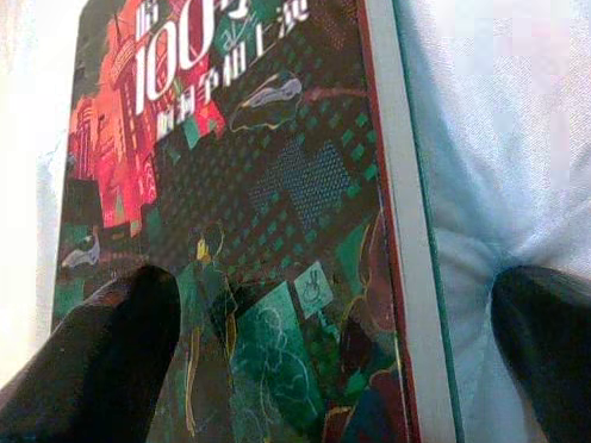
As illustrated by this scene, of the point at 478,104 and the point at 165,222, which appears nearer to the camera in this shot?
the point at 478,104

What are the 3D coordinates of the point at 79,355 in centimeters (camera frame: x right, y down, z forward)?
(-2.9, 1.8, 6.5)

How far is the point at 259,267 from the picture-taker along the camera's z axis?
0.107 metres

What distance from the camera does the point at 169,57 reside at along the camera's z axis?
15.7 cm

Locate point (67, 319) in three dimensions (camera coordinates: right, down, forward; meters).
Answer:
(-0.035, 0.015, 0.075)

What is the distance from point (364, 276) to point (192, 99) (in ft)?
0.277

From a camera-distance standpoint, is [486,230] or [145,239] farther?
[145,239]

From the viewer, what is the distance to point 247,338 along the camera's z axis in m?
0.106

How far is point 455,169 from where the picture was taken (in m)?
0.101

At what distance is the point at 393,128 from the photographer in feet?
0.293

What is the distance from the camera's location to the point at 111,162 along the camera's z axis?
178 millimetres

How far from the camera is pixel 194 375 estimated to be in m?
0.120

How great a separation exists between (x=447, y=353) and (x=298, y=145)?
0.166 feet

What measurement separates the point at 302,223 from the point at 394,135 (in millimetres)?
25

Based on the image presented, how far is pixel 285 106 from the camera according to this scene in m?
0.109

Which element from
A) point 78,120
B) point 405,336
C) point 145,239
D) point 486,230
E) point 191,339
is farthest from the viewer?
point 78,120

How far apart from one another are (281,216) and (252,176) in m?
0.016

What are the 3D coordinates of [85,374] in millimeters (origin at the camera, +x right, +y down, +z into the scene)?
(-27, 20, 62)

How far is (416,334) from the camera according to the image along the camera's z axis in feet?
0.256

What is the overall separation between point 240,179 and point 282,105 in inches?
0.83

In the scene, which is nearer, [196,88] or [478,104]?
[478,104]

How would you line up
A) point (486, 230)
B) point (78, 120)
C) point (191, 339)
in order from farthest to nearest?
point (78, 120) > point (191, 339) > point (486, 230)

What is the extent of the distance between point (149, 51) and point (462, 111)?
11.5 cm
